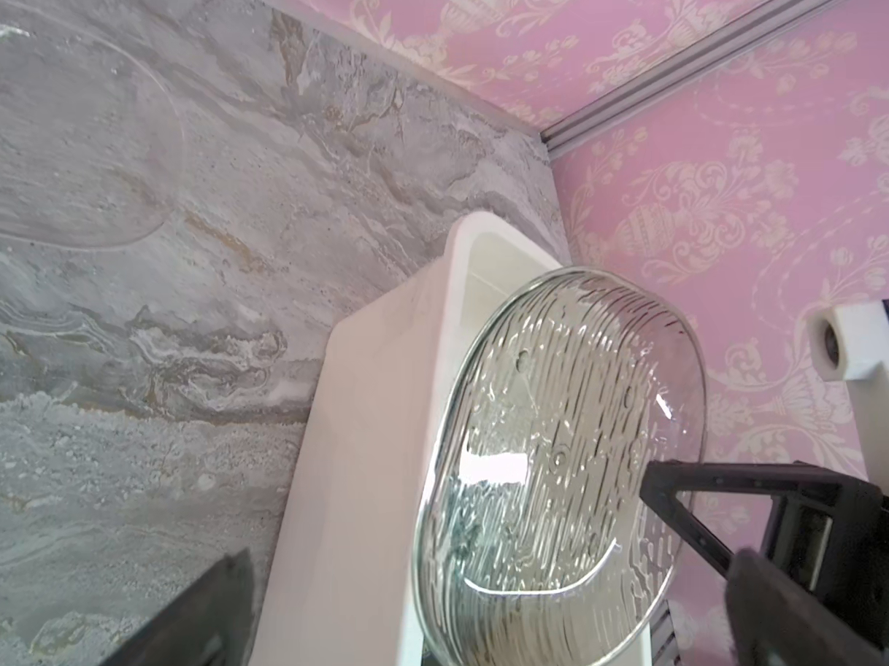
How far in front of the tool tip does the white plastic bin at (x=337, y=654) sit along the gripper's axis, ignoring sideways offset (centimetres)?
8.2
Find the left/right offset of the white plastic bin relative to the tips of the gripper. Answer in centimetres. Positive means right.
-7.7
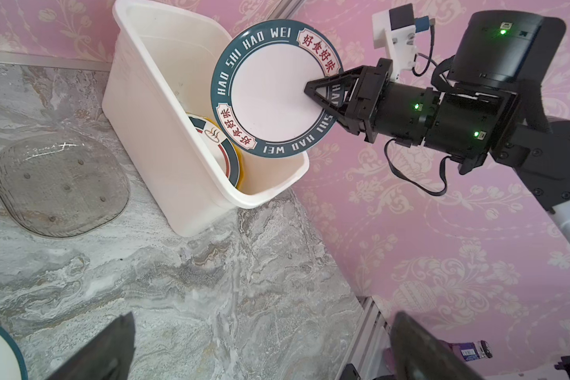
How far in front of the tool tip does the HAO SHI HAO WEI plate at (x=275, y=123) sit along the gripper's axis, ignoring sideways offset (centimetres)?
30.3
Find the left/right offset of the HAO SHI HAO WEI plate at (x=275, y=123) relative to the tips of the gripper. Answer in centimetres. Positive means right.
1.7
